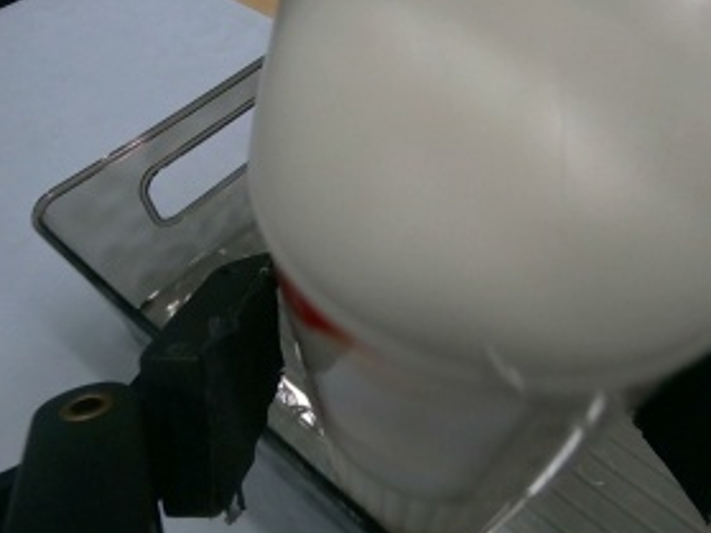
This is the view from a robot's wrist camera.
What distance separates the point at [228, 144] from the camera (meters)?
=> 0.301 m from the camera.
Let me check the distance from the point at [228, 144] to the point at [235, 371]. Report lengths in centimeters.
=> I get 24.2 cm.
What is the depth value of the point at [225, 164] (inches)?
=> 11.6 in, roughly.
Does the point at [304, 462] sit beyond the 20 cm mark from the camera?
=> no
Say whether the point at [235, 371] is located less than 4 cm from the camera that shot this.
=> no
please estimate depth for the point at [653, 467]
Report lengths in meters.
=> Roughly 0.199 m from the viewpoint.
